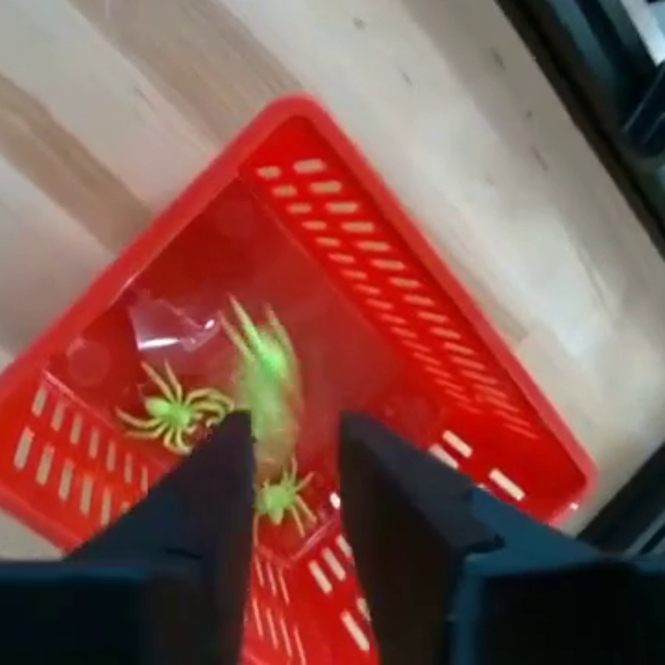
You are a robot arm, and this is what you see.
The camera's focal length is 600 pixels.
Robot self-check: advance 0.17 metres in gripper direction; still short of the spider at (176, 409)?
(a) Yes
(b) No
(b)
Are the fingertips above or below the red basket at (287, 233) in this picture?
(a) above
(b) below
(b)
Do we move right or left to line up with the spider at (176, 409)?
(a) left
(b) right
(a)
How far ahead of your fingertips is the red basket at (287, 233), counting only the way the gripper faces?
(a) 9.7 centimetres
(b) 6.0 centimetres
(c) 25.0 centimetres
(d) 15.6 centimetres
(a)
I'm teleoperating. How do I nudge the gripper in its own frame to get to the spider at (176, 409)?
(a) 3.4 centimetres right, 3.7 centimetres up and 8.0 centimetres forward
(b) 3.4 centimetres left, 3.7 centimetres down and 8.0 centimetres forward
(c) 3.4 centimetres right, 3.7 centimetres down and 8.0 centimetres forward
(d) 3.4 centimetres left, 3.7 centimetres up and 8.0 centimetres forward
(b)
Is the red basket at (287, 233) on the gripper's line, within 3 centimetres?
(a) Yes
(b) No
(a)
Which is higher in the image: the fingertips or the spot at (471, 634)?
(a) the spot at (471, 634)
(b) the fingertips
(b)
